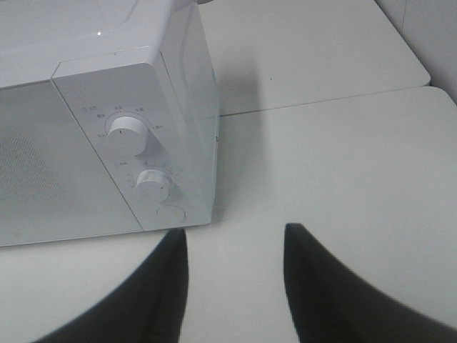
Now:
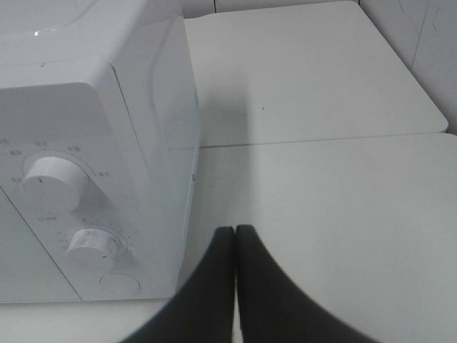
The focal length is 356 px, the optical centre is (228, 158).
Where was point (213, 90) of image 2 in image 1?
[226, 67]
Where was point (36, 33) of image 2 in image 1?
[99, 33]
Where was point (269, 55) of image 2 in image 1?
[274, 31]
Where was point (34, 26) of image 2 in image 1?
[96, 28]
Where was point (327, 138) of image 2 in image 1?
[326, 98]
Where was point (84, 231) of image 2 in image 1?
[146, 171]
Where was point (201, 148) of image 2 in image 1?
[220, 116]
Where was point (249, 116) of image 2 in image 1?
[259, 86]
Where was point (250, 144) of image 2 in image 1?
[261, 110]
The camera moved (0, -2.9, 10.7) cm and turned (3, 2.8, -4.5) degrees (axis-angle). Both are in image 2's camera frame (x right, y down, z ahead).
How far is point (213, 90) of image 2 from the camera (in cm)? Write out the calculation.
Same point in image 1: (226, 67)
Lens distortion: small
With the camera's turn undone = (226, 67) rotated by (-3, -2.8, 4.5) degrees = (215, 86)
Parallax in y = 86 - 90 = -4 px, too small to triangulate
Estimated depth ≈ 66.9 cm
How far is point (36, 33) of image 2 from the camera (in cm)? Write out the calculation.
Same point in image 1: (99, 33)
Lens distortion: small
With the camera's turn undone = (99, 33) rotated by (-3, -2.8, 4.5) degrees = (91, 41)
Parallax in x = 91 - 36 = 55 px
Pixels from centre = 91 - 228 = -137 px
Depth = (focal length * move right - pixels from centre * move ahead) / parallax = (356 * 0 - (-137) * 10.7) / 55 = (0 - (-1465.9)) / 55 = 1465.9 / 55 = 26.7 cm
